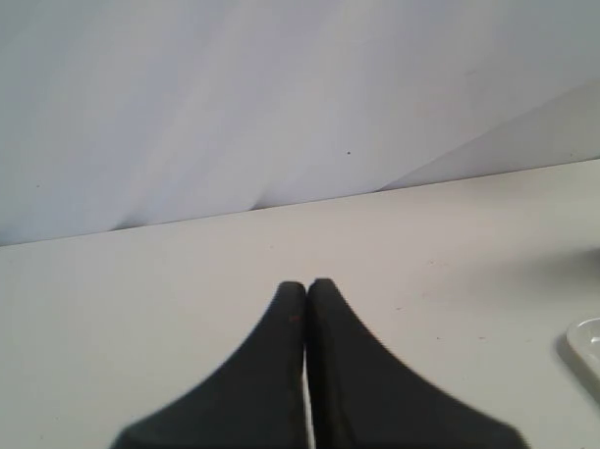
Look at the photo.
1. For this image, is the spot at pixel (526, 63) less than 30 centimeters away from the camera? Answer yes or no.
no
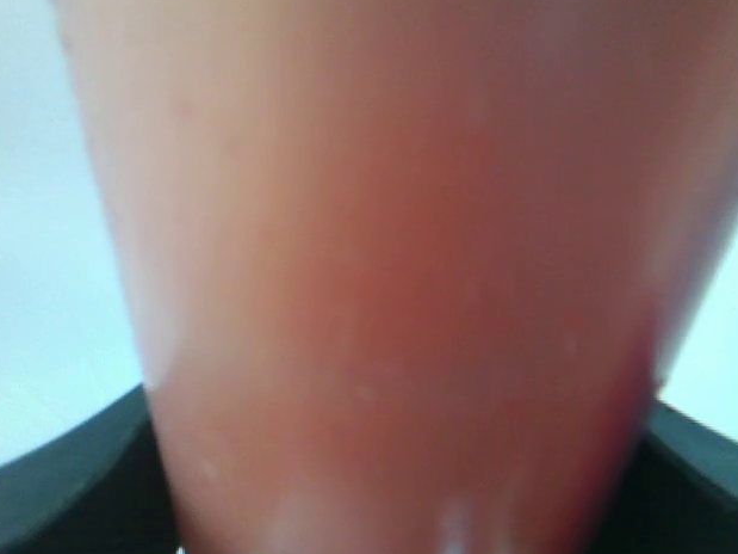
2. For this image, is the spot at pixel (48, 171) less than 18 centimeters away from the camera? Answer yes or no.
no
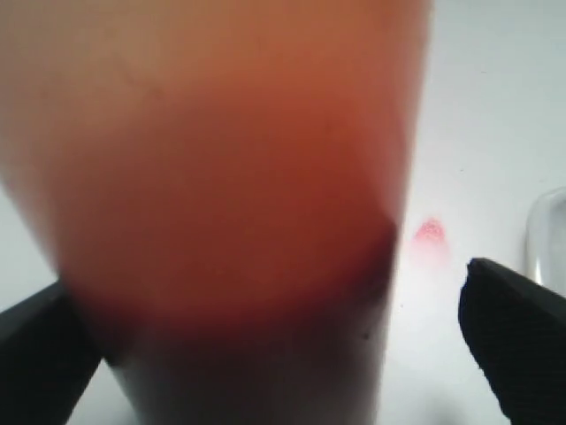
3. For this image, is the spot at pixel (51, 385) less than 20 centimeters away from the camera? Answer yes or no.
yes
